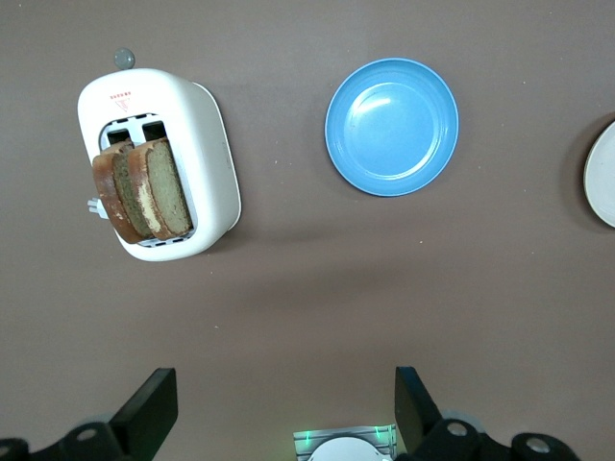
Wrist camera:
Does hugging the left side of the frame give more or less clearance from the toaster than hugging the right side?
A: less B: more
A
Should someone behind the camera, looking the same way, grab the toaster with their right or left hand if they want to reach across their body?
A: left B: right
B
